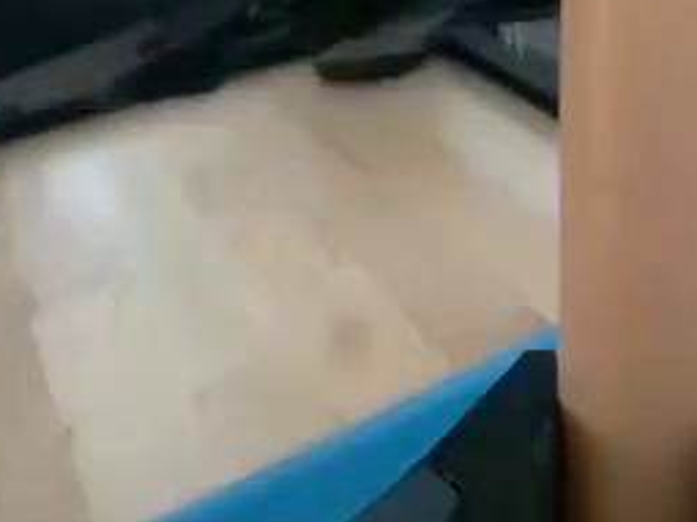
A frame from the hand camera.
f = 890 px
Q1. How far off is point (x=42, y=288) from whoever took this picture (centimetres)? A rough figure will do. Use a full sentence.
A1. Relative to the camera, point (x=42, y=288) sits at a depth of 45 centimetres.

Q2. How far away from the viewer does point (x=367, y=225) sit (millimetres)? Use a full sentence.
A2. The camera sees point (x=367, y=225) at a depth of 445 millimetres.

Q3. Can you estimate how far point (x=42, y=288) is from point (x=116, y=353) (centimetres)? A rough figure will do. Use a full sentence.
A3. The distance from point (x=116, y=353) to point (x=42, y=288) is 7 centimetres.

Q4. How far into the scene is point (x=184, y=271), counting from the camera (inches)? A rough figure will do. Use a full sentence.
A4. The distance from the camera to point (x=184, y=271) is 17 inches.

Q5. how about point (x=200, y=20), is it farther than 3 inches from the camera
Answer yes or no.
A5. yes

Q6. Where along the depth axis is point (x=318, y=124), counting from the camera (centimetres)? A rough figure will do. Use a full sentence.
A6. Point (x=318, y=124) appears at a camera distance of 55 centimetres.

